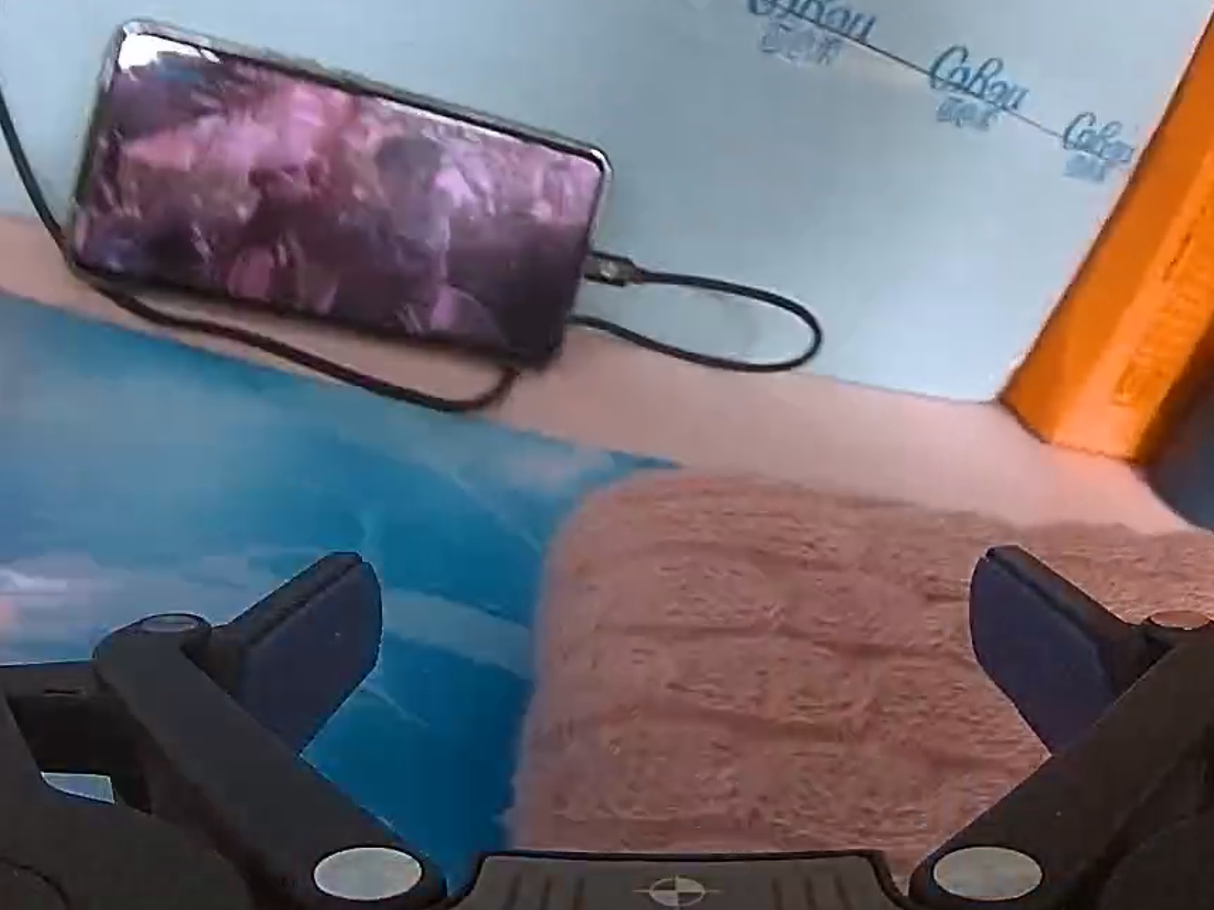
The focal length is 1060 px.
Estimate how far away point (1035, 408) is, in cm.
51.5
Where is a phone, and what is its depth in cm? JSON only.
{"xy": [249, 180], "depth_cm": 28.4}
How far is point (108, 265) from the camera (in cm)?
26.9
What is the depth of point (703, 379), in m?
0.406
